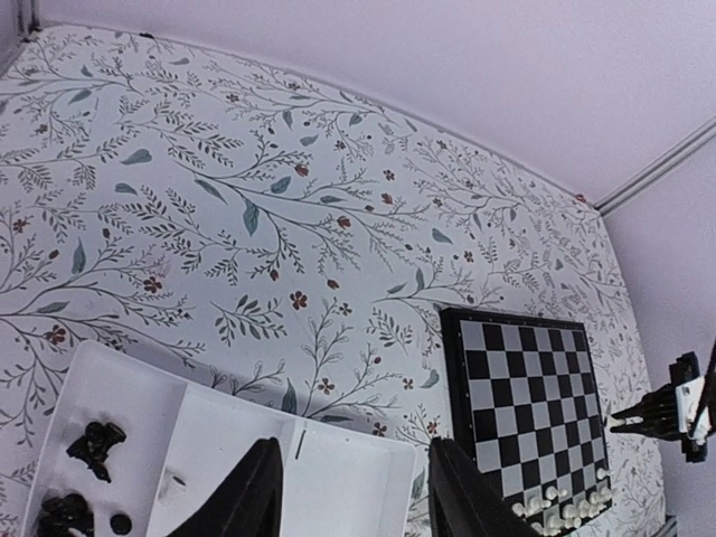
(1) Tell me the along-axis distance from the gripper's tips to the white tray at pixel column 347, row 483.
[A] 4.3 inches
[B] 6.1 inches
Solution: A
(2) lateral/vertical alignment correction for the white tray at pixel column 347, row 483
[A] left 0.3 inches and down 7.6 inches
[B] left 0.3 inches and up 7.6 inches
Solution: A
